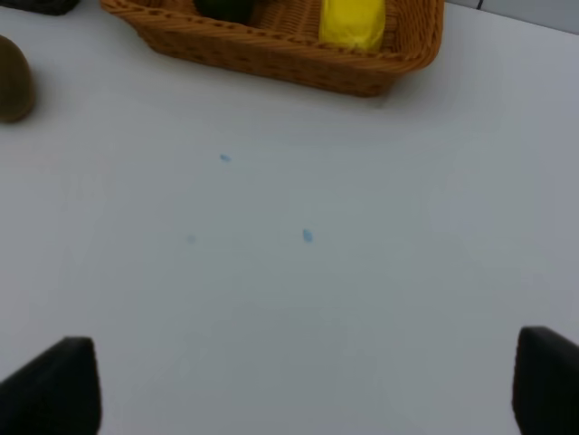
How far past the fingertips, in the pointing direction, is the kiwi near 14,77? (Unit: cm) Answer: 36.6
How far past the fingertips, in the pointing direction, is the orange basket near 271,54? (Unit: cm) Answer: 39.4
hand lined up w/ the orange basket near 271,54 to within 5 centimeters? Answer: Yes.
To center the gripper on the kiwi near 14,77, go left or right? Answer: left
